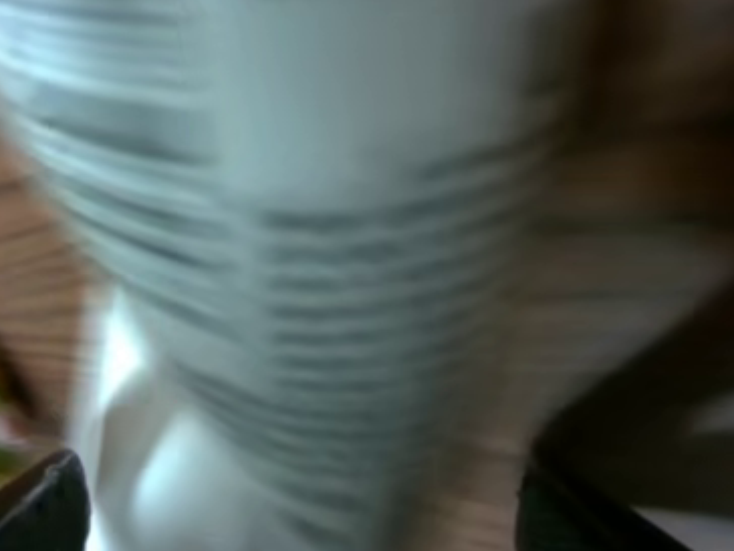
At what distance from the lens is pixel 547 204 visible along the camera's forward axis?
7.4cm

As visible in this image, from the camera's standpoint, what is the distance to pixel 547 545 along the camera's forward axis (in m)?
0.088

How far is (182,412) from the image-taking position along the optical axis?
0.427 feet

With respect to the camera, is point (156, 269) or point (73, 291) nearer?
point (156, 269)

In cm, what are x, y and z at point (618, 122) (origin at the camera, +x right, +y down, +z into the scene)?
(2.5, -1.6, 6.8)

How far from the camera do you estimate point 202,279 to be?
98mm

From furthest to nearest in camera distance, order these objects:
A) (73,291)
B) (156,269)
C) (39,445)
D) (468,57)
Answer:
(39,445), (73,291), (156,269), (468,57)

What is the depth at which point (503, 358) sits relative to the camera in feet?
0.295

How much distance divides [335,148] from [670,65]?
0.034 meters

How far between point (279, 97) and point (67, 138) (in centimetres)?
4.4

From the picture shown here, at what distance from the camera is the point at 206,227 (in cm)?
9.1

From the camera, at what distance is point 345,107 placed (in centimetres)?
7.0

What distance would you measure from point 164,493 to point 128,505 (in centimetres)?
1.6

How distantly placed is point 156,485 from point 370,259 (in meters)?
0.091

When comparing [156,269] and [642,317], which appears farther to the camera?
[156,269]

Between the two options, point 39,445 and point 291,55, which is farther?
point 39,445

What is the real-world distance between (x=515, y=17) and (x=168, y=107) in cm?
4.4

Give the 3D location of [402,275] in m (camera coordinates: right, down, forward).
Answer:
(0.004, 0.000, 0.083)

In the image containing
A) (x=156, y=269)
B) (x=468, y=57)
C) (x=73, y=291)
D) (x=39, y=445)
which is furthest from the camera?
(x=39, y=445)

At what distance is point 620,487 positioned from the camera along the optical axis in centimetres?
9.7

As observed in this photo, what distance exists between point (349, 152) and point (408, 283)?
0.019m

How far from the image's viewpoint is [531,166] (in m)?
0.072

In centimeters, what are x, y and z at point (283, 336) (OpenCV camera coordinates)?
(-1.3, 0.9, 9.7)
